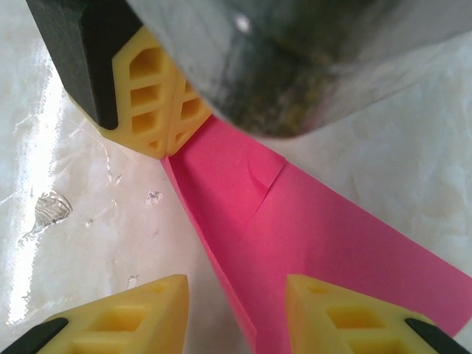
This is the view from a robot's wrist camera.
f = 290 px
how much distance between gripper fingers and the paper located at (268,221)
50 millimeters away.
